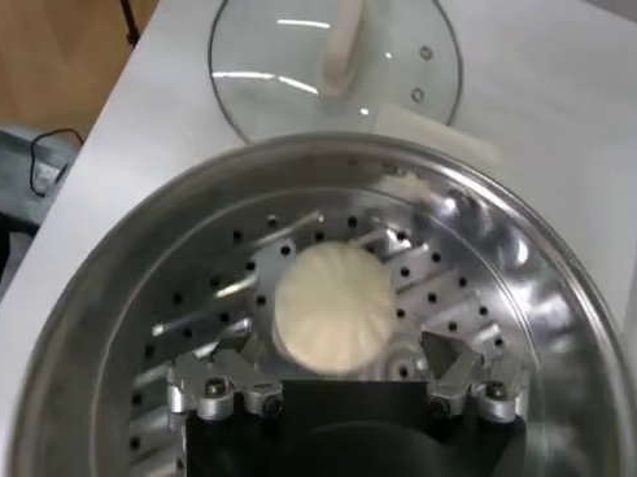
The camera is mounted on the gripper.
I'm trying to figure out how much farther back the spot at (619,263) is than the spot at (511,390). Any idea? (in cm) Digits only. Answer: 31.6
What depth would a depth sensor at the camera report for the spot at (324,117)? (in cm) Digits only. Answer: 46.6
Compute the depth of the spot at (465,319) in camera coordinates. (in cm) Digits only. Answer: 28.2
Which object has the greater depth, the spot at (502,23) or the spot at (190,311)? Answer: spot at (502,23)
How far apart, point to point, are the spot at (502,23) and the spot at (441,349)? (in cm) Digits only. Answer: 48.0
